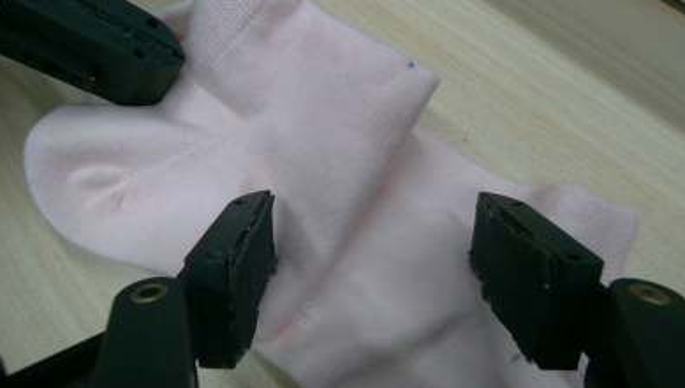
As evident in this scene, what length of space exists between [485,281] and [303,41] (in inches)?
3.04

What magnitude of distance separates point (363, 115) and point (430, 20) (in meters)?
0.07

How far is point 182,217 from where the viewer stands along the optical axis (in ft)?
0.31

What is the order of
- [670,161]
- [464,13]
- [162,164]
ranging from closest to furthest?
[162,164] < [670,161] < [464,13]

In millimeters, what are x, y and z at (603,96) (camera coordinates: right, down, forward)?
(86, -32, 126)

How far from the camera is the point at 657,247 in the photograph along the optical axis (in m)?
0.11

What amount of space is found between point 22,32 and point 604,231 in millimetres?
161

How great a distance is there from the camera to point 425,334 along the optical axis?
4.07 inches

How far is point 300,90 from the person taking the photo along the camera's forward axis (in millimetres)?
105

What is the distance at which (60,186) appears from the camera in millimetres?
104

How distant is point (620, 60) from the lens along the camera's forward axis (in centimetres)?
13.1

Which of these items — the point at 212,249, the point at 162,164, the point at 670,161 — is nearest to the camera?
the point at 212,249

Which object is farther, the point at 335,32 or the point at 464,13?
the point at 464,13

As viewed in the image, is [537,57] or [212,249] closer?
[212,249]

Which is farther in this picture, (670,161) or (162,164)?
(670,161)

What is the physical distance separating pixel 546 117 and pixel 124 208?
0.13 m

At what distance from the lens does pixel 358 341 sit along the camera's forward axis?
0.10 metres

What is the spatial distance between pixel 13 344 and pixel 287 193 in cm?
8.9

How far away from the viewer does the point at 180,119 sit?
0.10 m

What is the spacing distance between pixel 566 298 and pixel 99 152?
0.12m

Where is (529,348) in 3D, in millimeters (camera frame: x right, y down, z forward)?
(34, 28, 69)

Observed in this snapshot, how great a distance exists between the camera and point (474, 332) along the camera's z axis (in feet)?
0.34

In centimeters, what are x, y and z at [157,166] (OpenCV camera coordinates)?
(-4.7, -0.7, 9.7)
